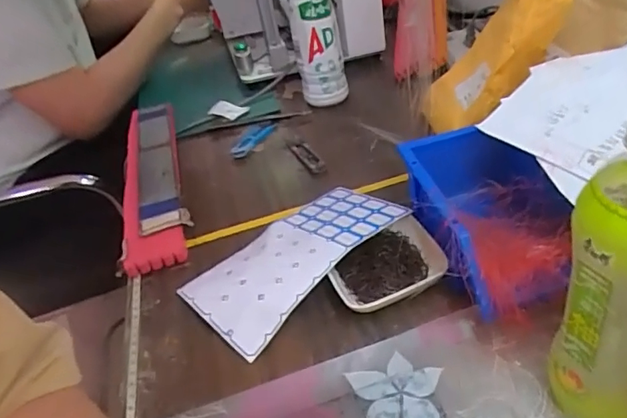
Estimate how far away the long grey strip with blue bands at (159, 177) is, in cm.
60.9
